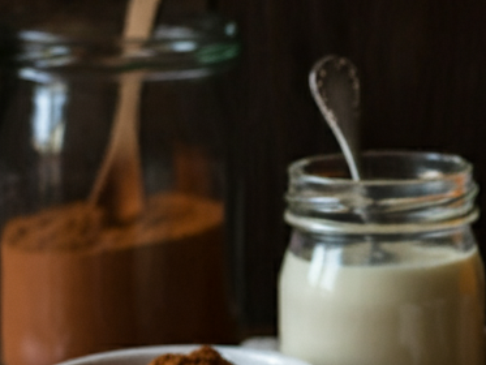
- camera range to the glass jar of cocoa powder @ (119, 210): 1.227 m.
